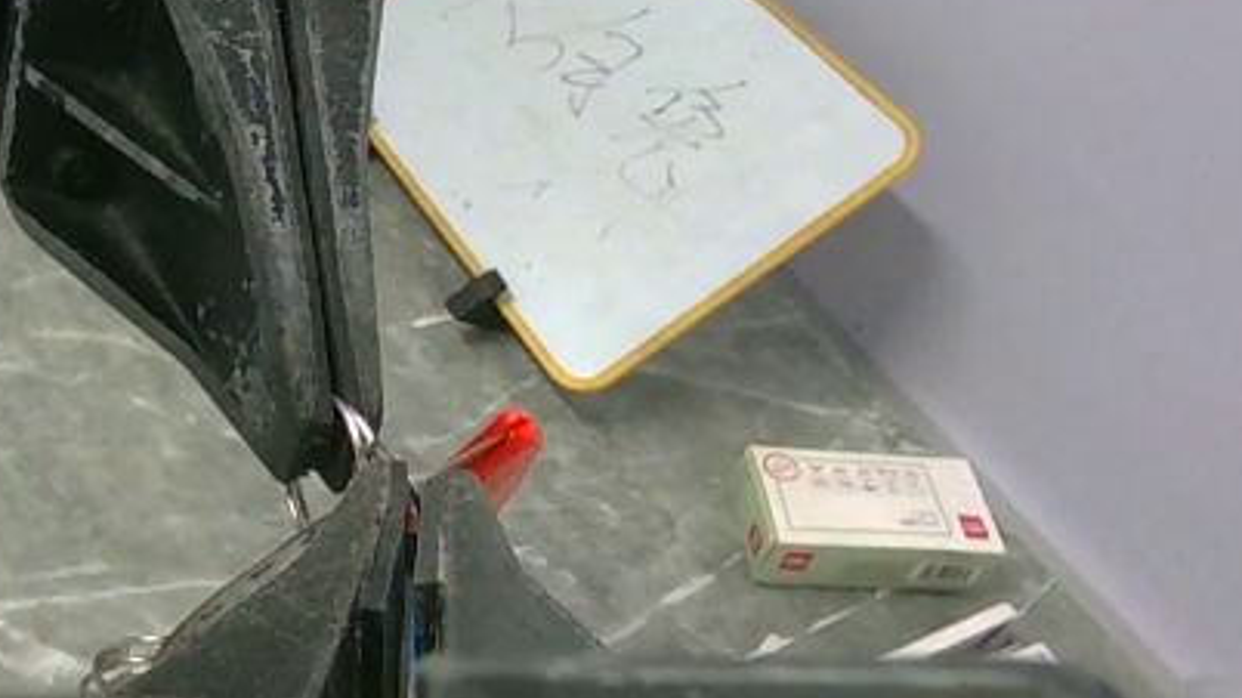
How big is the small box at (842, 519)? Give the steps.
True span ≈ 11.7 cm
Edges: (735, 515), (995, 525)
Span in the image = sqrt((995 - 735)^2 + (525 - 515)^2) = 260 px
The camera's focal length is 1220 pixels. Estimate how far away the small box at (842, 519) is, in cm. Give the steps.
Depth = focal length * true span / span in the image = 1220 * 11.7 / 260 = 54.9 cm
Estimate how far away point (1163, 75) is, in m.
0.524
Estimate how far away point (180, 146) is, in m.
0.178
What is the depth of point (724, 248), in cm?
58.2
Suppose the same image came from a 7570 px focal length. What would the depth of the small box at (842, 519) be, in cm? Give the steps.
Depth = focal length * true span / span in the image = 7570 * 11.7 / 260 = 340.6 cm
